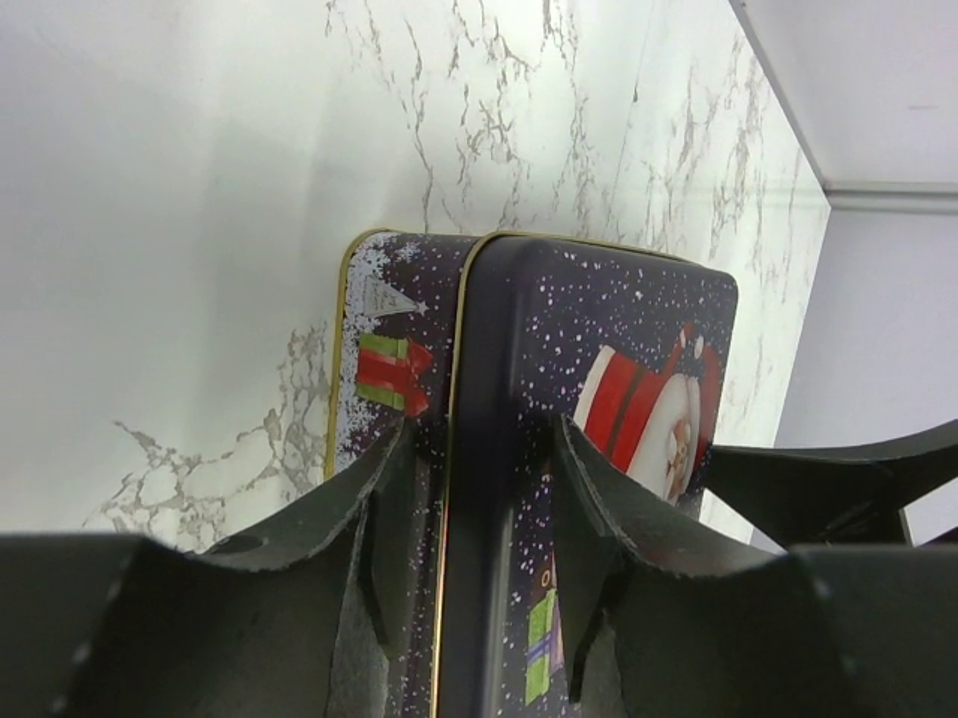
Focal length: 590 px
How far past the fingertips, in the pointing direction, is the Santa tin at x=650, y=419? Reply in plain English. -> 3.1cm ahead.
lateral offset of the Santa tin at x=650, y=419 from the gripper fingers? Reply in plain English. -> Looks like 5.7cm to the right.
